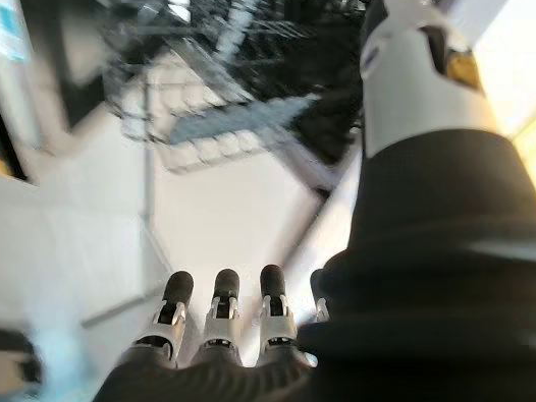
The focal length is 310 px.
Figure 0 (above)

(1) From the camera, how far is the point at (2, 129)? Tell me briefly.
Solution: Estimated at 31.7 centimetres.
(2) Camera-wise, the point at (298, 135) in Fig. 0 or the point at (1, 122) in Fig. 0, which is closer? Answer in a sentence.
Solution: The point at (1, 122) in Fig. 0 is in front.
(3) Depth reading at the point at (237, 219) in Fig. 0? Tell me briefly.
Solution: Close to 68.5 centimetres.
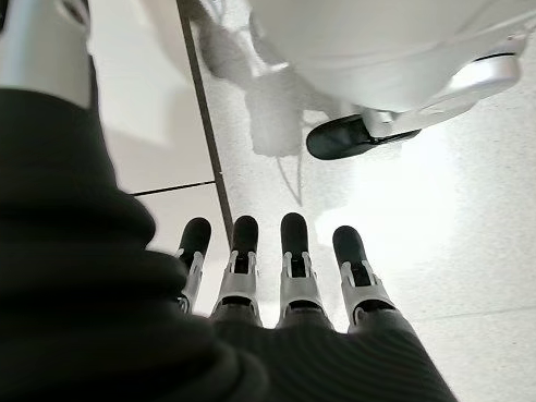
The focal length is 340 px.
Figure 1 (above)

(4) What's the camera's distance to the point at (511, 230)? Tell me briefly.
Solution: Somewhere near 53.4 centimetres.
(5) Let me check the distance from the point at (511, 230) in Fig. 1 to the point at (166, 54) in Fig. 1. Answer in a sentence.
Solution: I'd say 57.1 centimetres.
